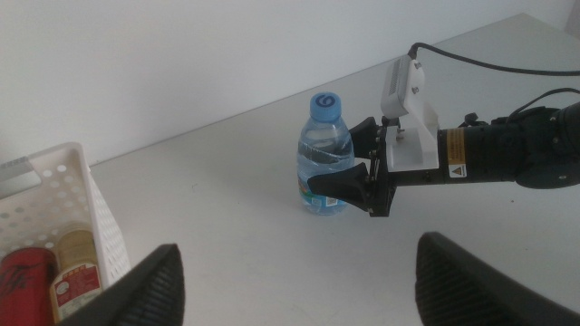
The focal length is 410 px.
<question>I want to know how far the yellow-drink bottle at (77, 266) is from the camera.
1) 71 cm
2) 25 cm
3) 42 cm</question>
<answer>3) 42 cm</answer>
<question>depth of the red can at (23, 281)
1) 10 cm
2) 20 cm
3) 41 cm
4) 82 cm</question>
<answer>3) 41 cm</answer>
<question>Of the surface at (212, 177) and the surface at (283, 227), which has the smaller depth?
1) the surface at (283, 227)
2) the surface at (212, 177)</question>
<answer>1) the surface at (283, 227)</answer>
